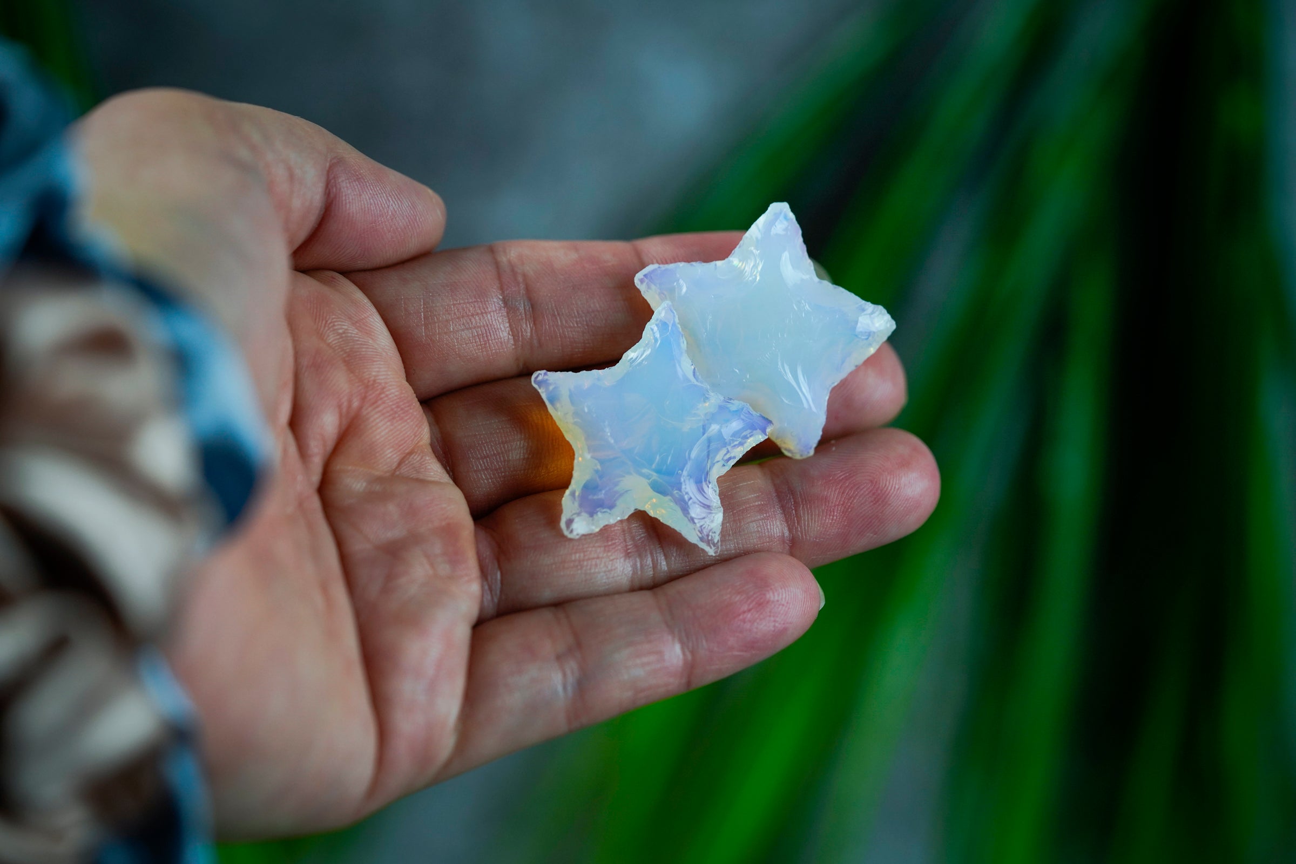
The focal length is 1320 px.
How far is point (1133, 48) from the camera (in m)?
0.257
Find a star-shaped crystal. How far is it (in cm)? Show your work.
Location: (770, 328)
Opposite edges: (690, 263), (832, 387)
Size in the image = √((832 − 690)² + (387 − 263)²) = 189 px
True size ≈ 2.8 cm
Distance = focal length × true size ÷ size in the image = 1320 × 2.8 ÷ 189 = 19.6 cm
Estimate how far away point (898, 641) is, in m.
0.226
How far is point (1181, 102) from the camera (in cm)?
25.4
